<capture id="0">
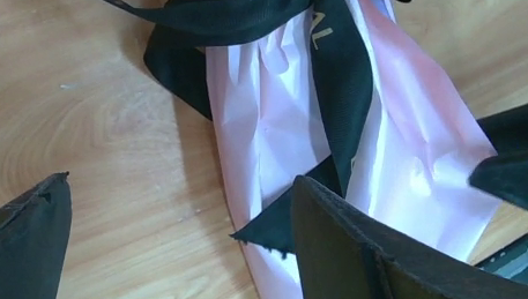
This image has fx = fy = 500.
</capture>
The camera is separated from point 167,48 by 22 centimeters.
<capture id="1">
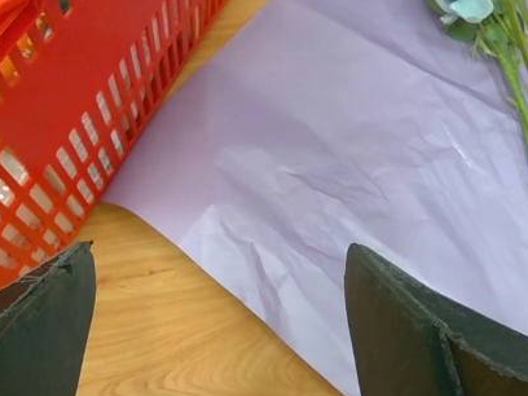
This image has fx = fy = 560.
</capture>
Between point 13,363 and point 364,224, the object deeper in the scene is point 364,224.
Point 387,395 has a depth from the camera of 11 centimeters.
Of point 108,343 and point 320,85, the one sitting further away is point 320,85.
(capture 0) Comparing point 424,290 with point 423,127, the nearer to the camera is point 424,290.
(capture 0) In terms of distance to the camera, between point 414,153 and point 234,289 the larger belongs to point 234,289.
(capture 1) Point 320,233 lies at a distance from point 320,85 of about 15 centimeters.
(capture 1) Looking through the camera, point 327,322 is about 39 centimeters away.
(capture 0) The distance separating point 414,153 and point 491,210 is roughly 5 centimeters.
